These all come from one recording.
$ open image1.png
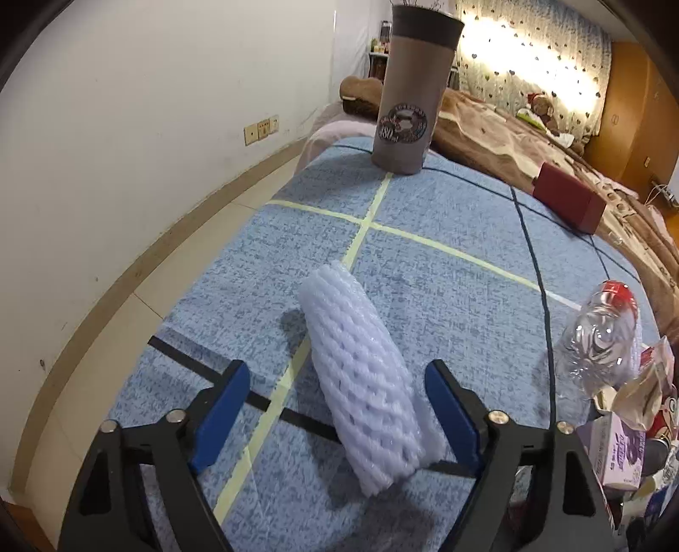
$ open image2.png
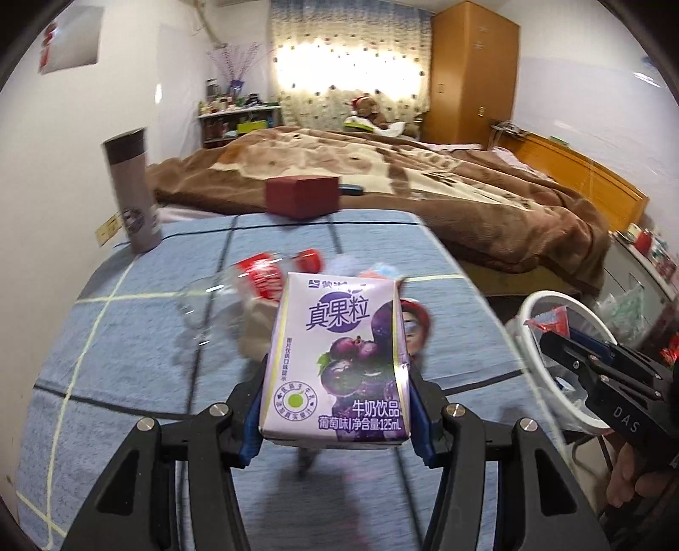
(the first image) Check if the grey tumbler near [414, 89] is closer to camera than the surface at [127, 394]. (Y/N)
N

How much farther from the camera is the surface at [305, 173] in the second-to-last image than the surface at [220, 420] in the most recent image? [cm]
18.1 centimeters

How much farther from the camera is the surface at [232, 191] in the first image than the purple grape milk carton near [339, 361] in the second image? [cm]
95.6 centimeters

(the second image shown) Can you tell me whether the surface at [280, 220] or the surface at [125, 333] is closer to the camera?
the surface at [125, 333]

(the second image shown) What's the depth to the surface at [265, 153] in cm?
83.5 centimeters

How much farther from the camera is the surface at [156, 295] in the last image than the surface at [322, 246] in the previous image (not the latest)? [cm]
8.5 centimeters

